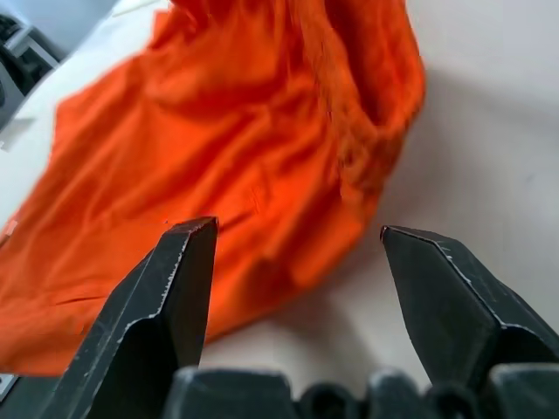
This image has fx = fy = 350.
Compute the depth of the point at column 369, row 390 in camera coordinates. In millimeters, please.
~60 mm

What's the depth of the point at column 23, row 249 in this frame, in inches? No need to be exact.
~9 in

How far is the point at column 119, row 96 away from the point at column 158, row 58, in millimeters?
~48 mm

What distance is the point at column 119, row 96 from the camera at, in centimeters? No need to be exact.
~28 cm

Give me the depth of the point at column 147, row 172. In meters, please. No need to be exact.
~0.23 m

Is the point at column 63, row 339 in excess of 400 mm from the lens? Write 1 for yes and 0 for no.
0

